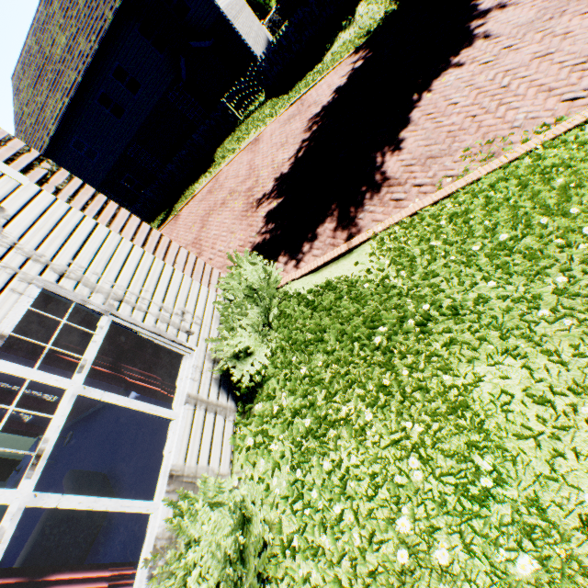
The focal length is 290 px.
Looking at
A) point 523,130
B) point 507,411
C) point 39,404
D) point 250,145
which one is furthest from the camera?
point 250,145

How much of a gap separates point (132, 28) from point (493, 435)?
22.8 metres

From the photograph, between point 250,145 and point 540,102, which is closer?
point 540,102

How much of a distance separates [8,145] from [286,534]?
604cm

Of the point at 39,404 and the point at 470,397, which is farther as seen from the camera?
the point at 39,404

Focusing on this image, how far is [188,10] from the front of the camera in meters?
15.5

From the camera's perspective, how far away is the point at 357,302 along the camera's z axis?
4043 mm

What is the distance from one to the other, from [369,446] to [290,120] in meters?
11.7

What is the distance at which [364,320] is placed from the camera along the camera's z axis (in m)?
3.75

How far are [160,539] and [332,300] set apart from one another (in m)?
3.34

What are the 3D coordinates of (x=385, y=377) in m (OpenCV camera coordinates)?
(0.98, 0.89, 3.16)

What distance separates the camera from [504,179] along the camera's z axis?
4.08 m

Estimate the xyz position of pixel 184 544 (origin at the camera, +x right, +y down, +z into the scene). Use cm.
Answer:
(-103, 234, 275)

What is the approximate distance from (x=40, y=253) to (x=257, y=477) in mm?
3489

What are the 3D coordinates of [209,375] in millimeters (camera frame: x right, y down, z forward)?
(-1232, 1179, 4262)

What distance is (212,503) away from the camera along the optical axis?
116 inches

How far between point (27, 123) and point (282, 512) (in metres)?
29.7

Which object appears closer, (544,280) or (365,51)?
(544,280)

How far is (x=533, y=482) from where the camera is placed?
2.26 metres

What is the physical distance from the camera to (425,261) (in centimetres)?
410

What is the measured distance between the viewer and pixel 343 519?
2521 millimetres

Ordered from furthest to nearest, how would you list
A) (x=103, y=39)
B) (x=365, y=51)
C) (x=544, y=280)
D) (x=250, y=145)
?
(x=103, y=39) > (x=250, y=145) > (x=365, y=51) > (x=544, y=280)

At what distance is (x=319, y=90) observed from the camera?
11133mm
